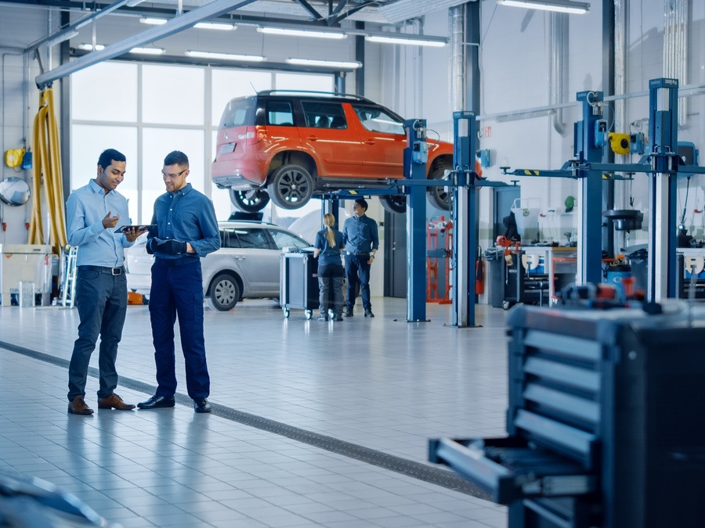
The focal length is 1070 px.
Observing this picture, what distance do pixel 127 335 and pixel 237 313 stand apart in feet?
12.8

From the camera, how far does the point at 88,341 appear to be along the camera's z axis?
22.1 ft

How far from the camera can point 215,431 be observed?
6.30 metres

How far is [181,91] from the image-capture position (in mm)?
21823

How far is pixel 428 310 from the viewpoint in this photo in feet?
58.4

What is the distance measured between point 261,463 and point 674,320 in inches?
131

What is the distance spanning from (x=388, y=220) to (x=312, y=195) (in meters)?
8.48

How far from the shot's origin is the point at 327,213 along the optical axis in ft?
53.6

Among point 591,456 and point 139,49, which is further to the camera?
point 139,49

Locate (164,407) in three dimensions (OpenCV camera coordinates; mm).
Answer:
(-1271, 971, 7194)

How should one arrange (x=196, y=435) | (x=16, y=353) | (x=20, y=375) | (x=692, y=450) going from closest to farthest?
(x=692, y=450) < (x=196, y=435) < (x=20, y=375) < (x=16, y=353)

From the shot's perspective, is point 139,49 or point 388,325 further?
point 139,49

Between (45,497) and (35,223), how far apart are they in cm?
1917

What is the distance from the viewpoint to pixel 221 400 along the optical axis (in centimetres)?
755

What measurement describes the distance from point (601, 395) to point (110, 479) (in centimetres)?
319

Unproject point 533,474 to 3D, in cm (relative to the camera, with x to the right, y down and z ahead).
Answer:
(41, 48, 244)

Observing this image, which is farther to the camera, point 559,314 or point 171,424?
point 171,424

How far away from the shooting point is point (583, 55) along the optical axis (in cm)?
1761

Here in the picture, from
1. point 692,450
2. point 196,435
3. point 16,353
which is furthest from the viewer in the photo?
point 16,353

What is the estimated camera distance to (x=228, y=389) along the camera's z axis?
8123 millimetres

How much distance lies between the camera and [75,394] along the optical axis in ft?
22.5

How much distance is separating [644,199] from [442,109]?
19.3 feet

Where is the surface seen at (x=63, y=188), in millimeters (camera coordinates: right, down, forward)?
(-5598, -1474, 20561)
